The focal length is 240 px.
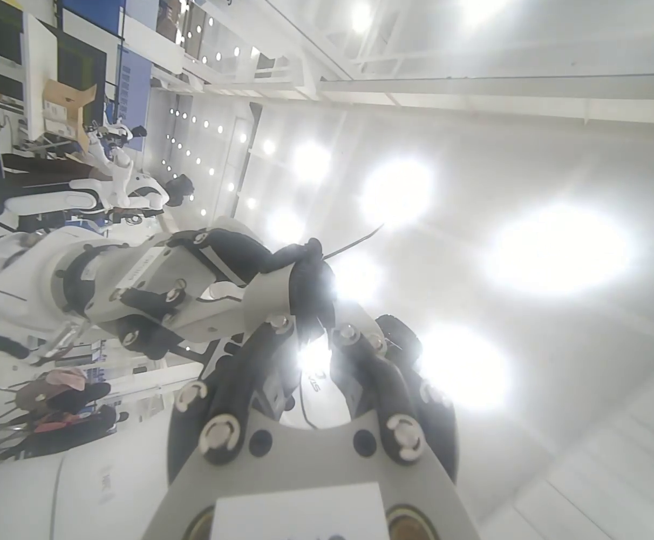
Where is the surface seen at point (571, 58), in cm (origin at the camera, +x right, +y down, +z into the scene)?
(249.1, -216.0, 256.4)

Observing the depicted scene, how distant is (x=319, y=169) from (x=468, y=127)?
2525 millimetres

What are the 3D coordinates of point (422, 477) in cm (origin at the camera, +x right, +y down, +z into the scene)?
(2.2, 4.7, 5.5)

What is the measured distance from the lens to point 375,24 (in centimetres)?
383.5

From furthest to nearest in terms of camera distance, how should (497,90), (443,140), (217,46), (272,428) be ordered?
(217,46)
(443,140)
(497,90)
(272,428)

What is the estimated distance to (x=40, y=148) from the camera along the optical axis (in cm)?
232.6

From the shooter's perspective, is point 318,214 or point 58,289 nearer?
point 58,289

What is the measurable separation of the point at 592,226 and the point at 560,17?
7.195 ft

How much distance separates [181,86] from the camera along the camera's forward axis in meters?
5.730

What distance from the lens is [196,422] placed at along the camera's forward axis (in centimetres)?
6.4

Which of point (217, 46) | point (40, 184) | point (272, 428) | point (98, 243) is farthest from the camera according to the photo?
point (217, 46)

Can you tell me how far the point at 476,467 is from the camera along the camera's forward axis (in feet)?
11.116

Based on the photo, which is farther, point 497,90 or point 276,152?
point 276,152

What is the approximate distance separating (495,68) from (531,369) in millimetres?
3621

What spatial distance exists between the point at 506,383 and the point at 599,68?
347.1cm

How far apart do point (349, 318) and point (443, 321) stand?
3.751 metres

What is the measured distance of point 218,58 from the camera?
18.631 feet

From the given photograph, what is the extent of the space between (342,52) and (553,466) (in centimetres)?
717.1

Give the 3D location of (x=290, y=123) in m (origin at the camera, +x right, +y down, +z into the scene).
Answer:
(-0.785, -3.110, 5.100)

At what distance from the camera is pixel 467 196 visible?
3205 mm

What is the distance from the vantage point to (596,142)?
2543 mm

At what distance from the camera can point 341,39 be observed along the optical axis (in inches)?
166.15

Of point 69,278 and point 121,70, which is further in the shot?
point 121,70
